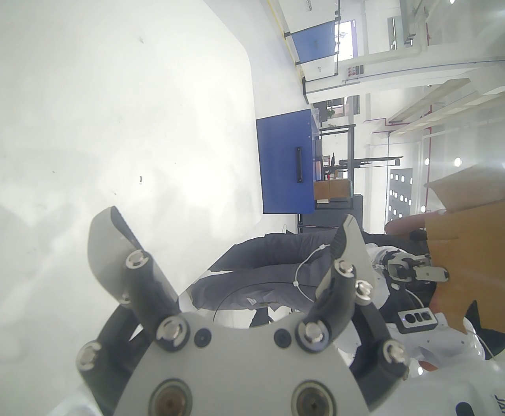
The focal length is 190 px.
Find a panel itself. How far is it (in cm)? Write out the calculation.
Location: (283, 133)
Opposite edges: (283, 114), (287, 213)
Apparent span = sqrt((287 - 283)^2 + (213 - 114)^2) = 99 px
Real span: about 38.6 cm
Depth = focal length * real span / apparent span = 190 * 38.6 / 99 = 74.1 cm
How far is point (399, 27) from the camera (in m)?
4.143
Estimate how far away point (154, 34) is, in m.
0.286
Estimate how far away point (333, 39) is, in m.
3.945
